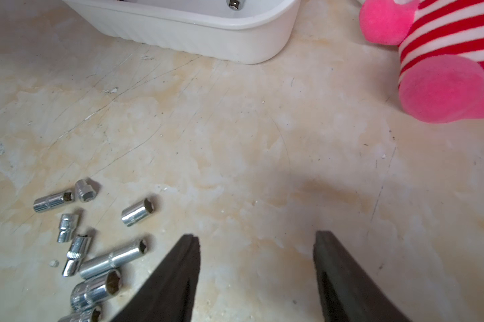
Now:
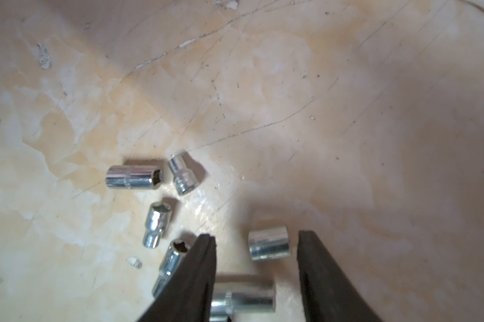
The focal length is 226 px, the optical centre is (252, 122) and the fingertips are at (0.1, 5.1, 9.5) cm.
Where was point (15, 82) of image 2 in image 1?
out of view
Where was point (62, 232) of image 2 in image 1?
[1, 261]
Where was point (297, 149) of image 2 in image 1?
[154, 155]
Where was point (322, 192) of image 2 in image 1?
[170, 175]
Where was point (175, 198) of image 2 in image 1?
[82, 209]
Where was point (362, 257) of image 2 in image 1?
[197, 205]
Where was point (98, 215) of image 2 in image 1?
[29, 239]
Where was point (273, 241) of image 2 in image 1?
[139, 209]
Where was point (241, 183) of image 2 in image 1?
[123, 185]
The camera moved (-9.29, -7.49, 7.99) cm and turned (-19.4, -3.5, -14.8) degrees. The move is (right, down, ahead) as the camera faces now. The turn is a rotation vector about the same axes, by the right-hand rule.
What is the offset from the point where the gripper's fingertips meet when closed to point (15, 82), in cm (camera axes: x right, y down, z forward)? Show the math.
Same point in image 1: out of view, so can't triangulate
Depth by eye ≈ 13.9 cm
Right of the camera ≈ -14.6 cm
Down from the camera ≈ -2.3 cm
Offset = (right, down, depth) − fingertips = (-14.6, -2.3, 13.9) − (0.1, 5.1, 9.5) = (-14.7, -7.4, 4.4) cm
Is that point where the fingertips would close? no
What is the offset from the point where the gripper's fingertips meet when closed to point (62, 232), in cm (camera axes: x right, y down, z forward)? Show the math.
Same point in image 1: (1, 261)
Lens distortion: small
With the camera's turn undone = (1, 261) rotated by (19.4, 3.5, 14.8) degrees = (35, 112)
Disparity in y = 112 − 232 = -120 px
Pixels from centre = 112 − 122 = -10 px
Depth = (focal length × move down − pixels from centre × move ahead) ÷ disparity = (226 × (-7.49) − (-10) × 7.99) ÷ (-120) = (-1692.74 − (-79.9)) ÷ (-120) = -1612.84 ÷ (-120) = 13.4 cm
Right of the camera ≈ -11.3 cm
Down from the camera ≈ 6.1 cm
Offset = (right, down, depth) − fingertips = (-11.3, 6.1, 13.4) − (0.1, 5.1, 9.5) = (-11.4, 1.0, 3.9) cm
Is that point where the fingertips would close? no
